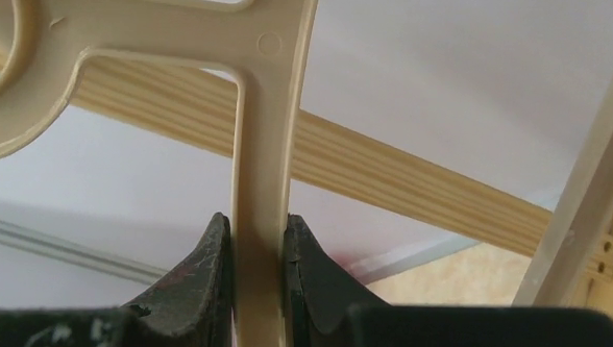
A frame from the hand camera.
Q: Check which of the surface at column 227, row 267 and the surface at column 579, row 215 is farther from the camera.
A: The surface at column 579, row 215.
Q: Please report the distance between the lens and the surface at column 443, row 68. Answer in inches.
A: About 17.3 in.
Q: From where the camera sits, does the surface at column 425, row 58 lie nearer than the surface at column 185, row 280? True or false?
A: False.
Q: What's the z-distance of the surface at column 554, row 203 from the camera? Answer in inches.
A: About 22.4 in.
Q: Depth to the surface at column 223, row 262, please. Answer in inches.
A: About 3.9 in.
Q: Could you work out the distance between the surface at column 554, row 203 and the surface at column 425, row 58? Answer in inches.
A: About 10.9 in.
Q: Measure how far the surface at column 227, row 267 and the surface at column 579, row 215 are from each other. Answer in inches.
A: About 4.7 in.
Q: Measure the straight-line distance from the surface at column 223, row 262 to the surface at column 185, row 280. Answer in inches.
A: About 0.5 in.
